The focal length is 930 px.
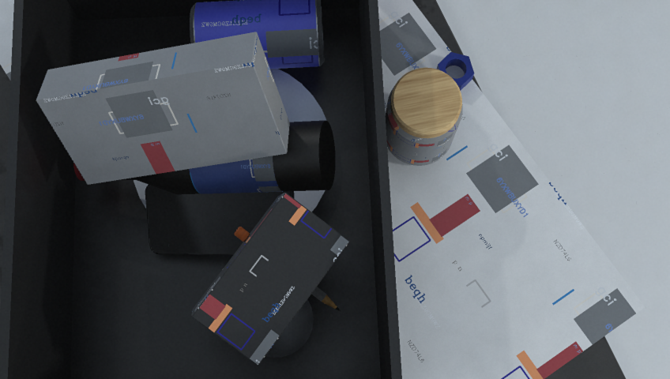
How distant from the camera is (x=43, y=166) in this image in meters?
0.800

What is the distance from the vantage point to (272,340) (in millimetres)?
722

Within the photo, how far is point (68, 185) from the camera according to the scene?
0.876m

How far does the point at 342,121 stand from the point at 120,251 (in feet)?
0.813

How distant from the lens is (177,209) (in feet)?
2.805

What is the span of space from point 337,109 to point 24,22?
30.6 centimetres

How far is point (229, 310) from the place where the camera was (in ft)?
2.358

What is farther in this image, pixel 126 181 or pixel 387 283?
pixel 126 181

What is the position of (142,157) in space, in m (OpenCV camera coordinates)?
(-0.158, -0.026, 0.764)

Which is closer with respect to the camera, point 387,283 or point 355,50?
point 387,283

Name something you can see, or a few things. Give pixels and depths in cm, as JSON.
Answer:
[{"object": "jar", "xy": [423, 116], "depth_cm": 81.8}, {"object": "can", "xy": [273, 24], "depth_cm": 85.4}]

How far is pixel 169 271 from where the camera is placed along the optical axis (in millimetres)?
879

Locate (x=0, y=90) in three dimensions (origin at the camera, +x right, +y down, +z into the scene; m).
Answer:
(-0.334, -0.099, 0.929)

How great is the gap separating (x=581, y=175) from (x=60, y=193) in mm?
1021

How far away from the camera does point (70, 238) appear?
2.873 feet

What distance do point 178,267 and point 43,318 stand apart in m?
0.141

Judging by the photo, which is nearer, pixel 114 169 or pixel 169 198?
pixel 114 169

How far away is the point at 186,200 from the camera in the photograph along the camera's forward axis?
85.2cm
